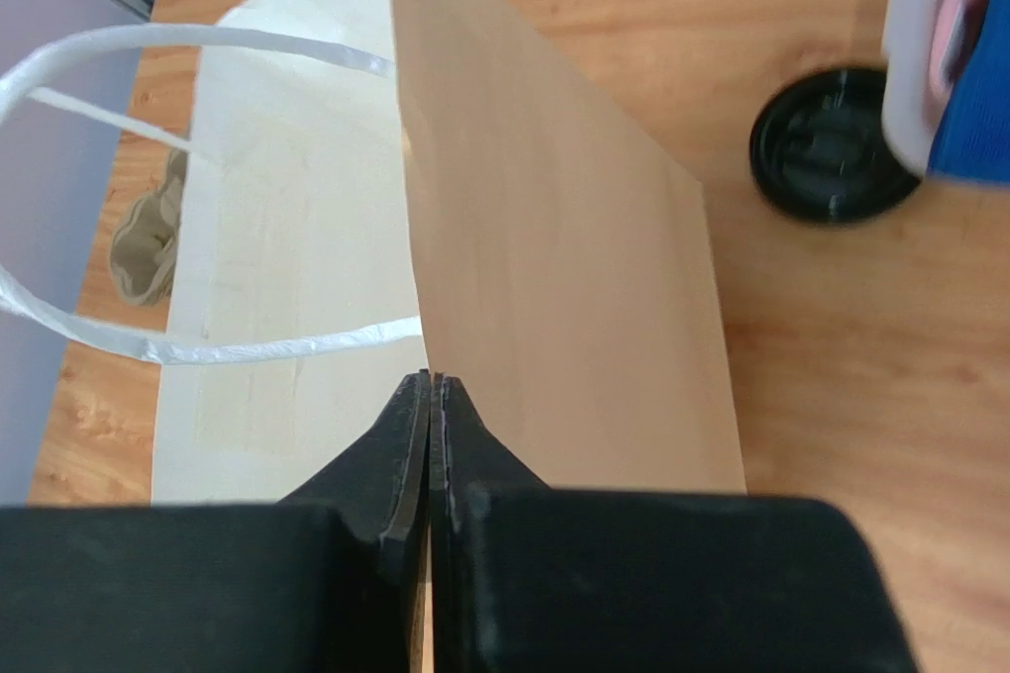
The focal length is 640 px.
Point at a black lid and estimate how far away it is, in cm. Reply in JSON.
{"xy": [831, 176], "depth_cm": 36.0}
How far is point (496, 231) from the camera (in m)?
0.18
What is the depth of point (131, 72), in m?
0.81
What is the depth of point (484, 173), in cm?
18.1
